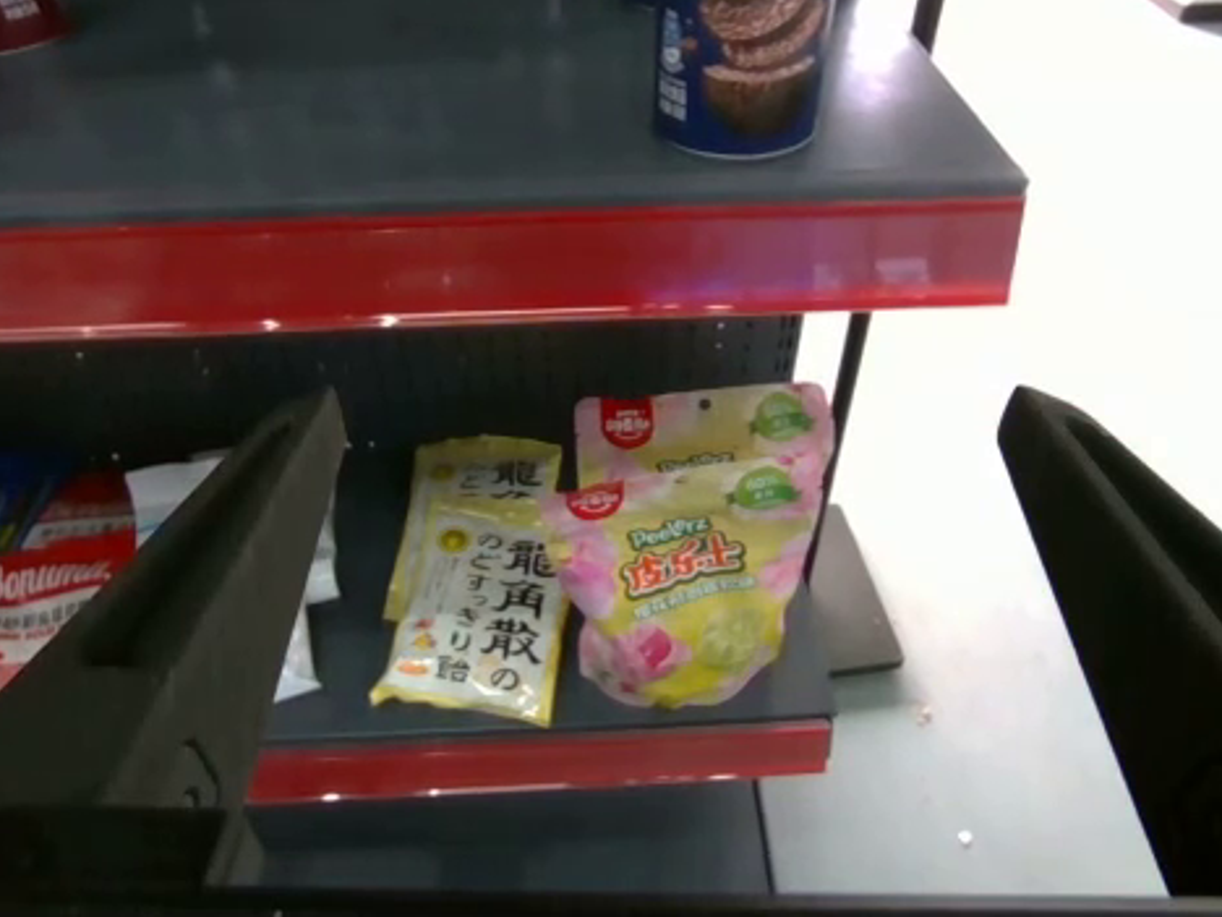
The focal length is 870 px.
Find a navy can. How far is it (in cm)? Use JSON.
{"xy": [740, 24], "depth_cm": 29.7}
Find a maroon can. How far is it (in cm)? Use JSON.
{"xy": [9, 19], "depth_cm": 43.4}
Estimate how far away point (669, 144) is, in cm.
33.9
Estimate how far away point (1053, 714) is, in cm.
125.4
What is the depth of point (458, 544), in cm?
71.7
